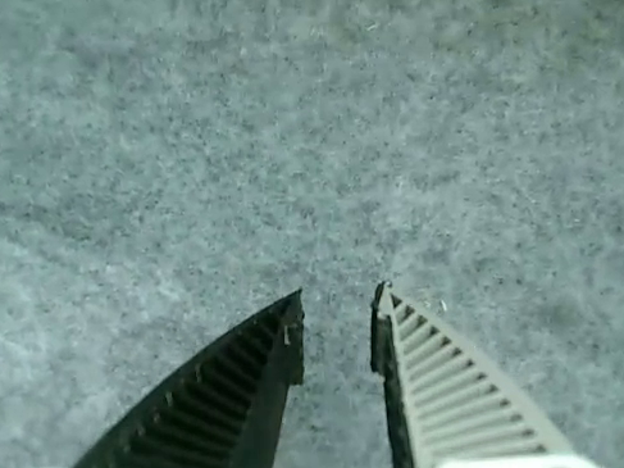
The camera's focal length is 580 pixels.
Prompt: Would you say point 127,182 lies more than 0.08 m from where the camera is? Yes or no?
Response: Yes

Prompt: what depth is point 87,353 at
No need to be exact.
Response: 0.14 m.

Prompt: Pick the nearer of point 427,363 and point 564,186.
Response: That would be point 427,363.

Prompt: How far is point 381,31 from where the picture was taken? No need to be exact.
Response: Point 381,31 sits about 0.14 m away.

